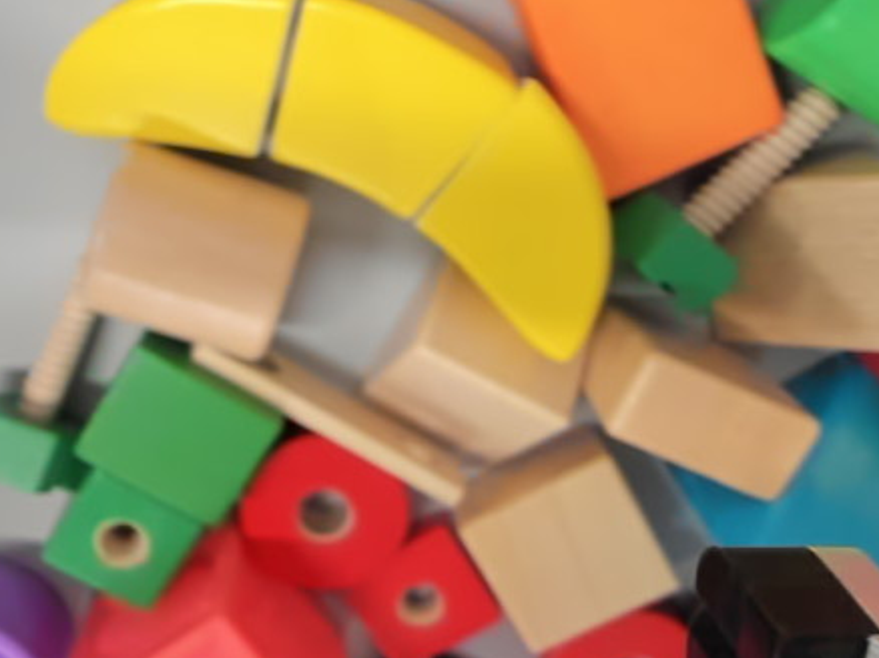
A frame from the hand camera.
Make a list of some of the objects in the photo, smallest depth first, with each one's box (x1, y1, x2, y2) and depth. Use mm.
natural wooden block: [78, 144, 309, 357]; 226 mm
natural wooden block: [586, 309, 821, 500]; 236 mm
green wooden block: [612, 193, 739, 313]; 239 mm
wooden toy screw: [684, 88, 841, 239]; 241 mm
green wooden block: [76, 335, 283, 526]; 248 mm
natural wooden block: [363, 263, 584, 461]; 252 mm
natural wooden block: [193, 345, 466, 506]; 259 mm
green wooden block: [44, 471, 203, 608]; 264 mm
natural wooden block: [456, 427, 678, 652]; 271 mm

